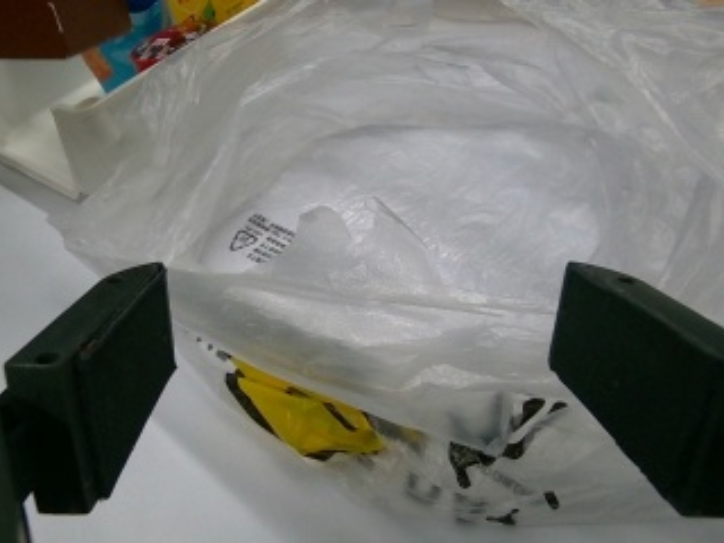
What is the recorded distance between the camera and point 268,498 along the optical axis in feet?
0.600

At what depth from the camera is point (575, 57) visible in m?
0.251

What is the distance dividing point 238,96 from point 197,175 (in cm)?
5.3

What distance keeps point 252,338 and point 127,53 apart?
357 millimetres

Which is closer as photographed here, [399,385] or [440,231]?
[399,385]

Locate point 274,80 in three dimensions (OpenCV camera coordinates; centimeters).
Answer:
(-5.2, -11.4, 29.0)

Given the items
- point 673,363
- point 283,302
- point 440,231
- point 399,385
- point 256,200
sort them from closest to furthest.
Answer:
point 673,363
point 399,385
point 283,302
point 440,231
point 256,200

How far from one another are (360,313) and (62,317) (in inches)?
3.69

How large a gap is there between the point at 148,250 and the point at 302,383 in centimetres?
14.1

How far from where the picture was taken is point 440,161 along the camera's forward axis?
0.305 meters

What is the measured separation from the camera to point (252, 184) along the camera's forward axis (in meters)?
0.308

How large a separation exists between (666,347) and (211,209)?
25.5cm

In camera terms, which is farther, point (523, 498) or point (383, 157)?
point (383, 157)

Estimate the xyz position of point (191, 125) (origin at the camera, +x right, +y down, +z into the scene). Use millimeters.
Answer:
(-96, -82, 267)

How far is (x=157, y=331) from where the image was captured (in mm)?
88

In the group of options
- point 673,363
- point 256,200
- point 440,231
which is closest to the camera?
point 673,363

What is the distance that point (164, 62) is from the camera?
0.881 feet

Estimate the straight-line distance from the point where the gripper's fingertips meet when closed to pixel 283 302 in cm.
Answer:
5.8

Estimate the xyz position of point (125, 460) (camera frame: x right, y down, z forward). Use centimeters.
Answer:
(-3.8, 3.0, 7.6)

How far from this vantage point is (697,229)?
6.67 inches

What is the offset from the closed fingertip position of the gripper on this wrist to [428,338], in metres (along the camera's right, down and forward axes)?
(0.020, 0.013, 0.032)

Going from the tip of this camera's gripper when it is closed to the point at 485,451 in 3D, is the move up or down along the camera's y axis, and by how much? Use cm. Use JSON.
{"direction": "down", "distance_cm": 4.3}

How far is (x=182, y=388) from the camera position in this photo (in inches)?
8.77

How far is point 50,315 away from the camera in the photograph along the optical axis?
274mm

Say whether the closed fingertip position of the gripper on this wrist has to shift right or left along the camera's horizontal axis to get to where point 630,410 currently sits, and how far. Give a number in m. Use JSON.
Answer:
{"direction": "right", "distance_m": 0.044}

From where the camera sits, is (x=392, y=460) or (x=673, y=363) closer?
(x=673, y=363)
